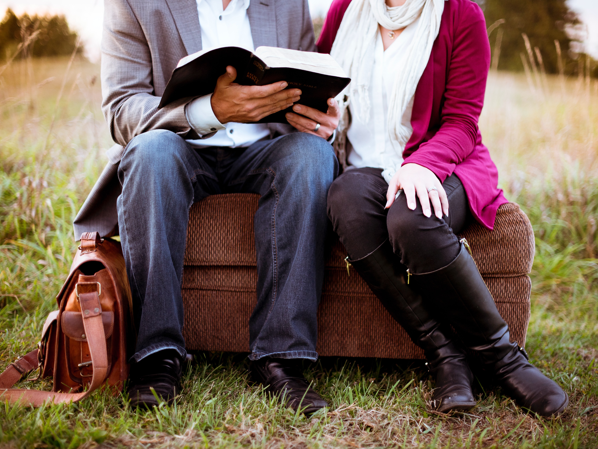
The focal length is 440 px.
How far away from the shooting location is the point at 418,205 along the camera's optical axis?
3.86 ft

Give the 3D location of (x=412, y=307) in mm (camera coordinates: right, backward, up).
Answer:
(319, -1223, -232)

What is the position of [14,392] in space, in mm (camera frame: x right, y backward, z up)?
(-709, -1117, -418)

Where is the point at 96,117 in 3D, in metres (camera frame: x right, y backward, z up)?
(-1.25, -2.75, 0.66)

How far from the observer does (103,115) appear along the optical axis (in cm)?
271

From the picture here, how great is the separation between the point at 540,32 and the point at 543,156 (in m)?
2.09

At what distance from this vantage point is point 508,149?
129 inches

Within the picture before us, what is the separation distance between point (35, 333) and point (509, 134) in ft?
10.9

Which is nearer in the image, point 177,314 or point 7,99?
point 177,314

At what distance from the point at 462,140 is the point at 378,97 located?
33cm

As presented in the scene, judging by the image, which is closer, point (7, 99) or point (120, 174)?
point (120, 174)

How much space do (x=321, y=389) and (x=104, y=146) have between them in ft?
7.06

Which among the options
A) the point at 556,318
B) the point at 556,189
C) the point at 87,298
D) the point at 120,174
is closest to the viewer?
the point at 87,298

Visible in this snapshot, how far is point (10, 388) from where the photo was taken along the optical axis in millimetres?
1196

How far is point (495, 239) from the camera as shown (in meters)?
1.31

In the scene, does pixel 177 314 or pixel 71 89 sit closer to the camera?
pixel 177 314

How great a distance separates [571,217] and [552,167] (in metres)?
0.39

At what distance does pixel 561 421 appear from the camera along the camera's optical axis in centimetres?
111

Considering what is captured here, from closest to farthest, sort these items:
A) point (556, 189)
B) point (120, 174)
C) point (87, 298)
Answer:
point (87, 298) < point (120, 174) < point (556, 189)

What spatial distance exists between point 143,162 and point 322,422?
2.72 feet

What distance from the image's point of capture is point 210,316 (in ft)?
4.60

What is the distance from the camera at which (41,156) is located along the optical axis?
246 cm

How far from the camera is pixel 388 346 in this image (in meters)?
1.38
